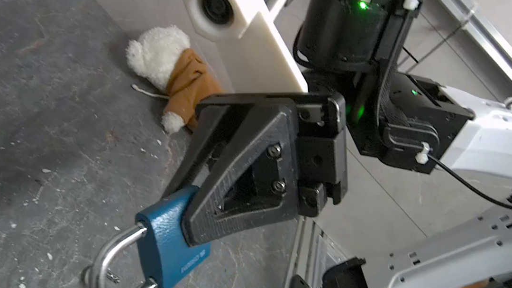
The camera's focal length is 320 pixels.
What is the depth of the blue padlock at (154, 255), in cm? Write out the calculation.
Real span ≈ 3.3 cm
Opposite edges: (130, 227), (177, 282)
Span in pixels = √((177 - 130)² + (282 - 227)²) = 72 px
Distance from the camera = focal length × real span / span in pixels = 320 × 3.3 / 72 = 14.7 cm
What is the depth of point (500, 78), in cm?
56.1
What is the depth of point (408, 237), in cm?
71.9
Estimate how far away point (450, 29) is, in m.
0.561
